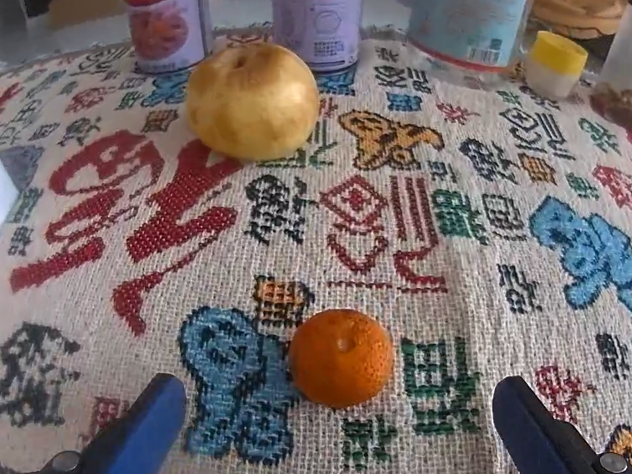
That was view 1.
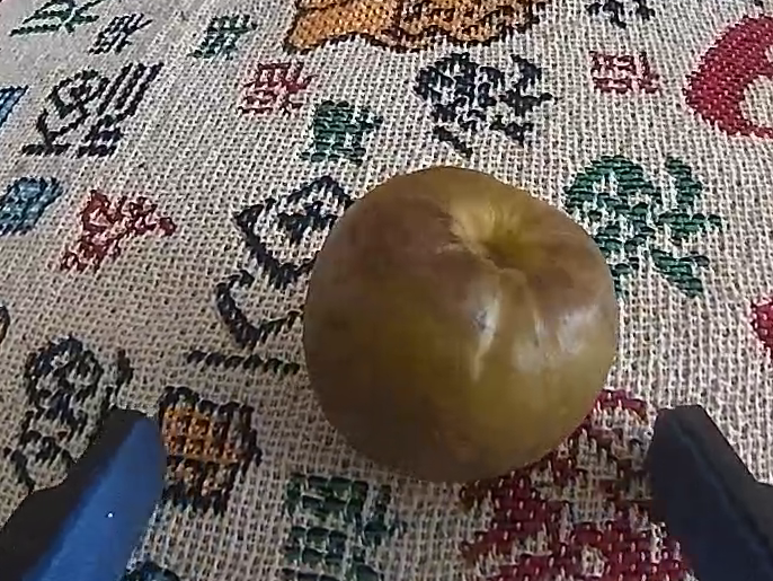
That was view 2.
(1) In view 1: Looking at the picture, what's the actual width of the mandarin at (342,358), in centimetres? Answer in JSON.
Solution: {"value_cm": 3.2}
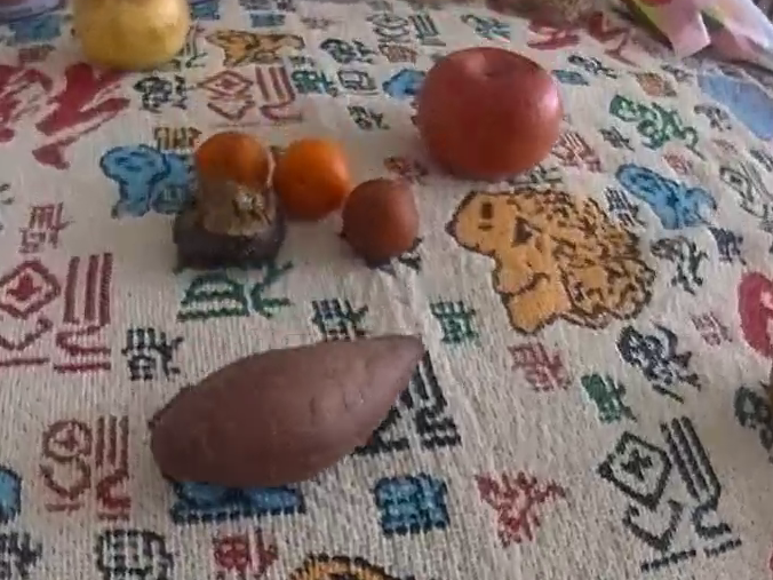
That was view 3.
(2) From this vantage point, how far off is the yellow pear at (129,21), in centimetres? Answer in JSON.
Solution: {"value_cm": 32.4}
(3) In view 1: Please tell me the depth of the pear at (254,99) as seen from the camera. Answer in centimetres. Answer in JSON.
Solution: {"value_cm": 15.5}
